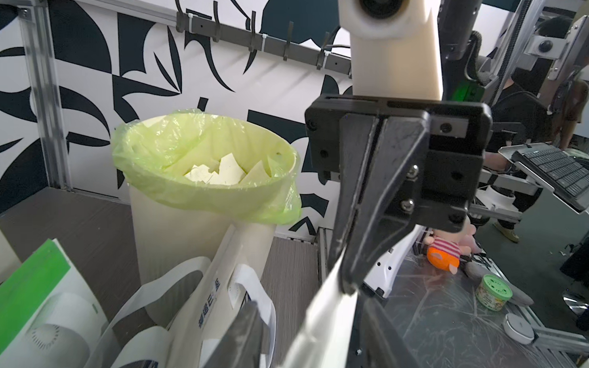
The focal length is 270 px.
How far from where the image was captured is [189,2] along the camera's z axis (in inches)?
22.01

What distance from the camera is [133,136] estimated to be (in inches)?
15.92

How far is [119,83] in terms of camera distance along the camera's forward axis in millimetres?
648

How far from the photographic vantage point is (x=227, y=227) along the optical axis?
0.370 m

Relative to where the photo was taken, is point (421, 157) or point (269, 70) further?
point (269, 70)

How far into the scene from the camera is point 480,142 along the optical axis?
0.140 meters

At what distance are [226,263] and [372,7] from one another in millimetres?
288

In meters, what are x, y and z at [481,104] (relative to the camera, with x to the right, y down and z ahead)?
(0.100, -0.040, 0.136)

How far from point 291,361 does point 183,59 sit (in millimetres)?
672

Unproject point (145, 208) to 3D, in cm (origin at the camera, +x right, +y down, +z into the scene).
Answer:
(-19.8, 2.9, 36.8)

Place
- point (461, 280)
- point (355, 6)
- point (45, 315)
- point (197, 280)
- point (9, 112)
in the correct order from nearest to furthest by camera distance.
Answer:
1. point (355, 6)
2. point (45, 315)
3. point (197, 280)
4. point (9, 112)
5. point (461, 280)

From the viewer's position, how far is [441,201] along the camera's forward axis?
6.13 inches

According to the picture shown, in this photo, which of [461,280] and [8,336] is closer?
[8,336]

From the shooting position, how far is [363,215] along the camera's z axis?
0.376 ft

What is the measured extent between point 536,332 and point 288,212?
65.4 centimetres

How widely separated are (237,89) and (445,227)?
586 millimetres

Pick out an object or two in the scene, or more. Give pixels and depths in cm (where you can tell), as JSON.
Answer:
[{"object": "bin", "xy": [206, 199], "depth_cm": 33.9}, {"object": "receipt", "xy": [314, 339]}]

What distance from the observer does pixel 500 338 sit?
0.610m
